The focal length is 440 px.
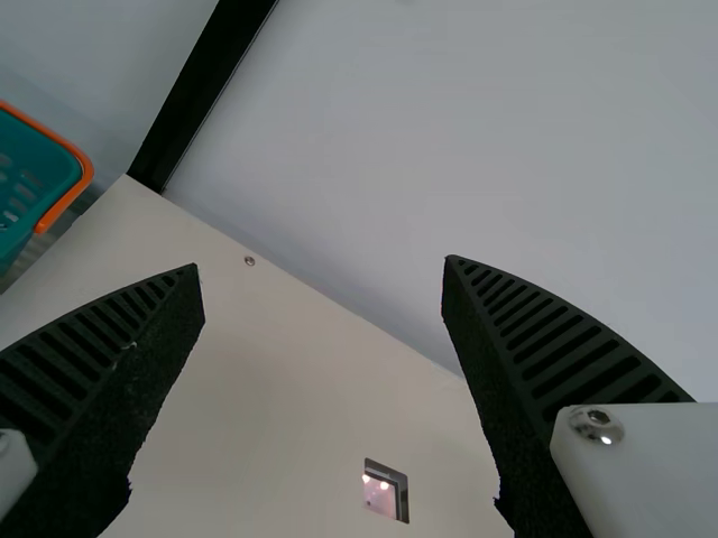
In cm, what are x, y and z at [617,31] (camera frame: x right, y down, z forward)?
(26.0, -23.2, 43.5)

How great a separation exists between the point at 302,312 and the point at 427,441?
0.737ft

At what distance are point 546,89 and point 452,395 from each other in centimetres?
42.1

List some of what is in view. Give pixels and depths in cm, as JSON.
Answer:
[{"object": "teal basket", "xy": [33, 174], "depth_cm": 39.9}]

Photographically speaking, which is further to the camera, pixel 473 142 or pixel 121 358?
pixel 473 142

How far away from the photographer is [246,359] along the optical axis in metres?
0.441

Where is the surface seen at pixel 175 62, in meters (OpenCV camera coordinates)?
(-0.192, -0.209, 0.453)

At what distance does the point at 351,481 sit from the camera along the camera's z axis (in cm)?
43.5

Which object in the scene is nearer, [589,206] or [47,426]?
[47,426]

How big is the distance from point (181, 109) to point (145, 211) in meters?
0.115

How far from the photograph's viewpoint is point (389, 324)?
674 mm

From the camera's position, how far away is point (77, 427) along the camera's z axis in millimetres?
74

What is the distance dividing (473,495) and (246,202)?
46.2cm

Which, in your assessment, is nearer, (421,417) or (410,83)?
(410,83)

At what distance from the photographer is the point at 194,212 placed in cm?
55.8

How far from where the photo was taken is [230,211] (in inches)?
22.01

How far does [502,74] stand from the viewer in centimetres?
46.2

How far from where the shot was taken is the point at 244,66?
0.461 meters
